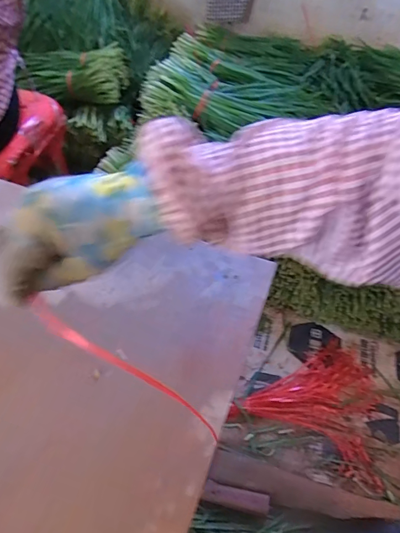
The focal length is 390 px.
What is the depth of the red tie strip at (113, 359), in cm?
31.6
